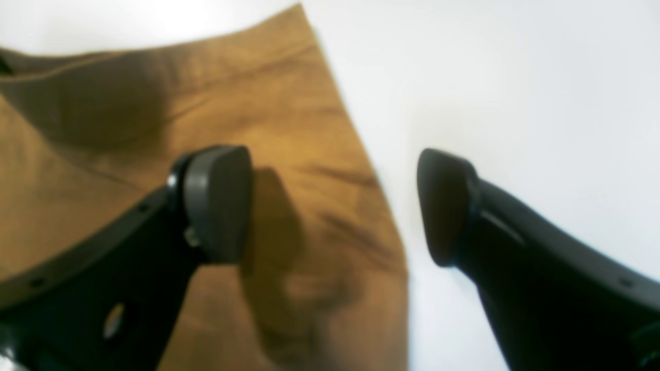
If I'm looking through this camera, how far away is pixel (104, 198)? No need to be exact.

Around 0.12 meters

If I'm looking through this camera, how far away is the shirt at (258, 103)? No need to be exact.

Around 0.14 meters

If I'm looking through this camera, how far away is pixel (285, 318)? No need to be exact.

Around 0.14 meters

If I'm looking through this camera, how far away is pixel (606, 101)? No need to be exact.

Around 0.14 meters

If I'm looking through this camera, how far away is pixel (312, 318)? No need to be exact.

Around 0.14 meters

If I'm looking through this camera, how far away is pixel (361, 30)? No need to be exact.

Around 0.14 meters

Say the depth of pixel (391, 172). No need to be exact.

Around 0.15 meters

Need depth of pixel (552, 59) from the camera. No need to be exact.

Around 0.14 meters

